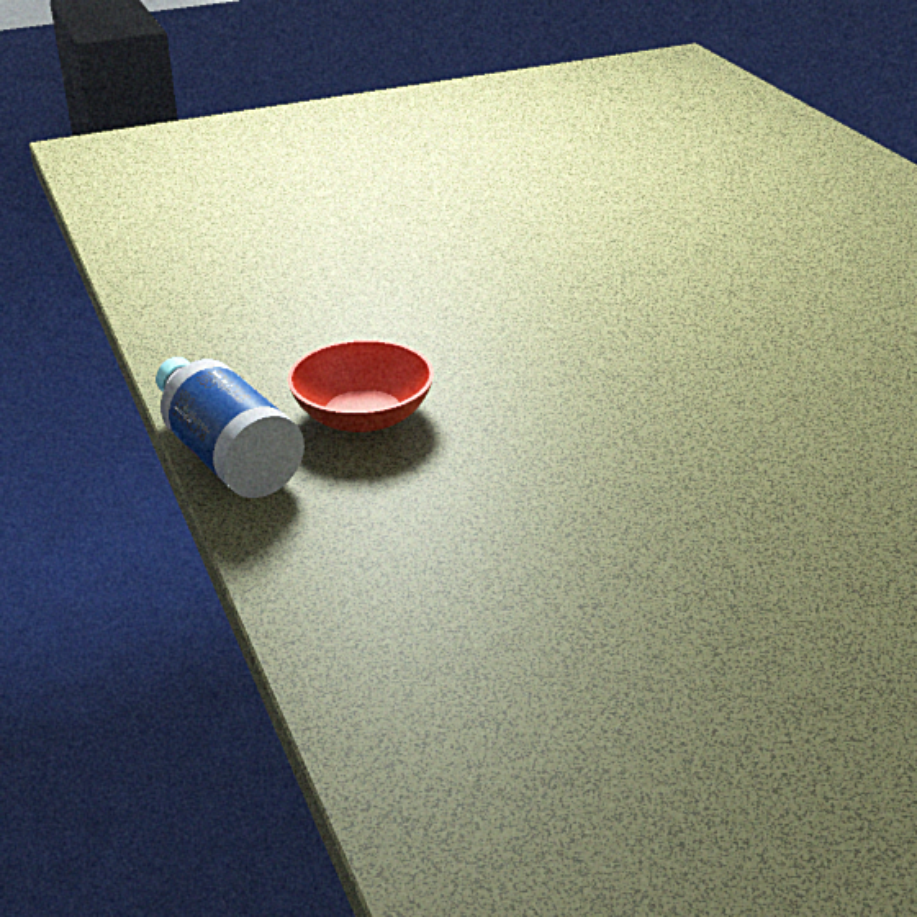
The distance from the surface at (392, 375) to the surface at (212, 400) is 17 cm.
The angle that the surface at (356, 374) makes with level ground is 45 degrees.
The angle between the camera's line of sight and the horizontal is 33 degrees.
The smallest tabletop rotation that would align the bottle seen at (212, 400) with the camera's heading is 35 degrees.
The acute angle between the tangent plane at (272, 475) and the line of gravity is 0 degrees.
